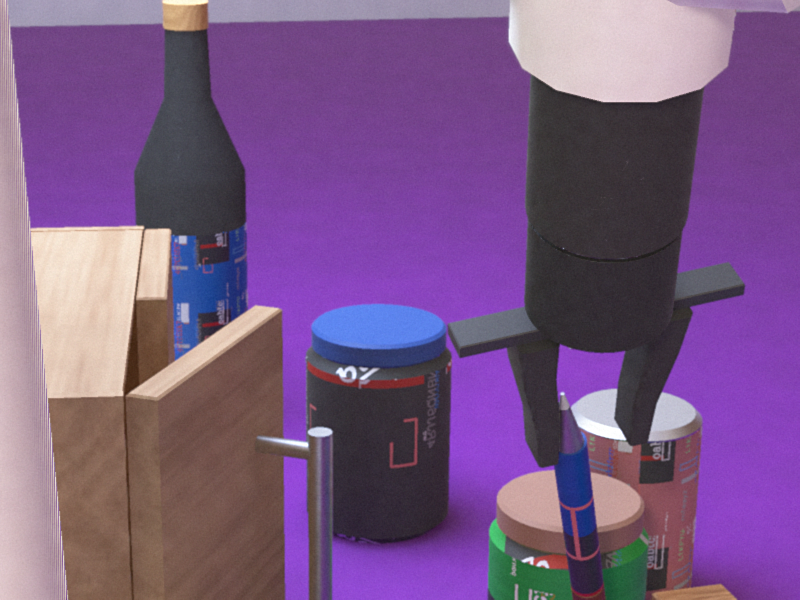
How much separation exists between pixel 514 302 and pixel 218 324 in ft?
1.342

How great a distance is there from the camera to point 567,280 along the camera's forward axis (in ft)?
1.913

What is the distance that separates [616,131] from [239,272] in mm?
628

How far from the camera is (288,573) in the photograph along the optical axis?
96.4 centimetres

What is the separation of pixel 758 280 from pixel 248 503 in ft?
2.973

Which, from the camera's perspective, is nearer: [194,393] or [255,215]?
[194,393]

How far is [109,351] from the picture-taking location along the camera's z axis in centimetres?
69.4

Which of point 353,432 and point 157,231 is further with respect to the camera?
point 353,432

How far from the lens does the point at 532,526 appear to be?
31.06 inches

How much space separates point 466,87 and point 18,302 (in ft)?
7.471

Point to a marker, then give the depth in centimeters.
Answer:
(578,509), 68.5 centimeters

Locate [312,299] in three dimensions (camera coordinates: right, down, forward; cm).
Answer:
(-7.8, 0.0, 147.2)

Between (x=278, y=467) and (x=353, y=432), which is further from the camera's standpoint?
(x=353, y=432)

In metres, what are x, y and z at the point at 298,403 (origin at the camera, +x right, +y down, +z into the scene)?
(-0.075, 0.077, 1.227)

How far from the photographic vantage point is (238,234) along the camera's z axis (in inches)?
44.36

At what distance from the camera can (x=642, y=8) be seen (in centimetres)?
49.6

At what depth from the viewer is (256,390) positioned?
73.5 centimetres

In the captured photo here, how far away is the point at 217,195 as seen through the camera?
110.4 centimetres
